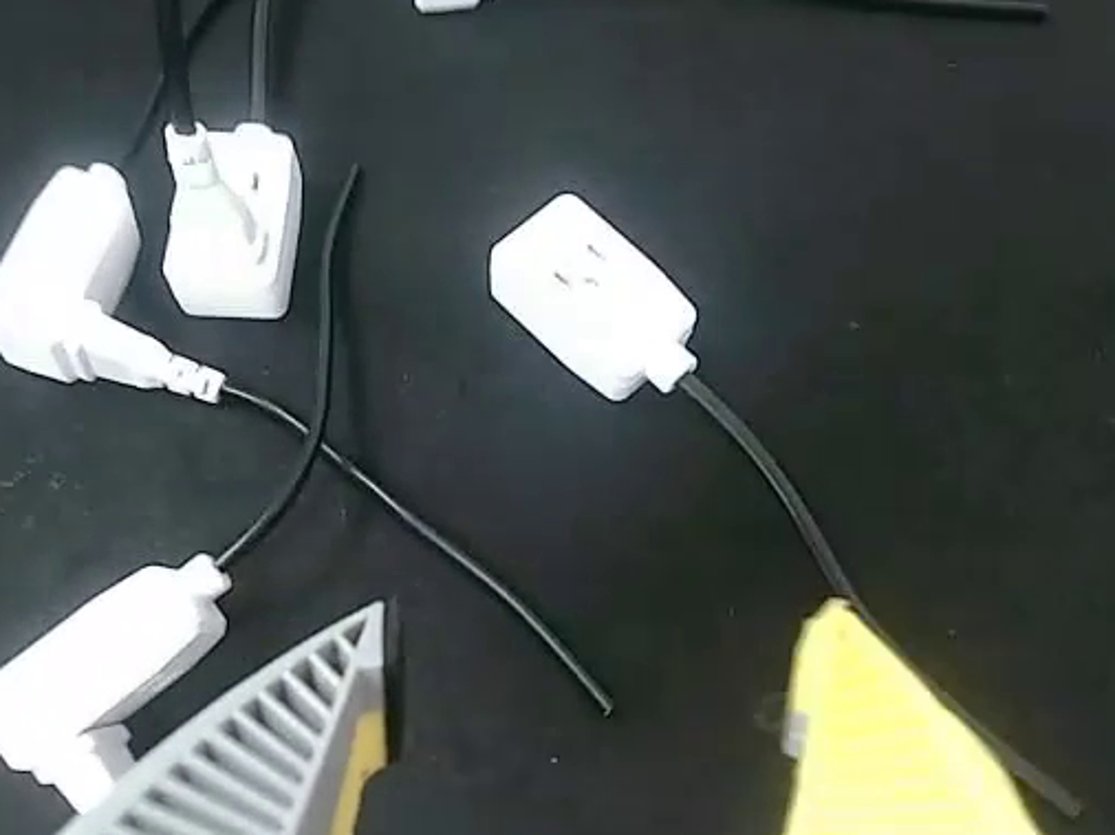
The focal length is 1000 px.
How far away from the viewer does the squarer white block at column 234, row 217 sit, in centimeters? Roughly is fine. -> About 25cm.
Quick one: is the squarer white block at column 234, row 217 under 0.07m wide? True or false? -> True.
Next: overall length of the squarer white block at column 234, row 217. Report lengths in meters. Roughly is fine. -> About 0.05m.
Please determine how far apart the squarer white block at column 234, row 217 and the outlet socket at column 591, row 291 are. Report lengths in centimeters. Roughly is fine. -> About 9cm.
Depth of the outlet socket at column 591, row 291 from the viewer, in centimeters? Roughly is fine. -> About 25cm.
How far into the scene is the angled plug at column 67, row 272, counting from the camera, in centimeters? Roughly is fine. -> About 25cm.
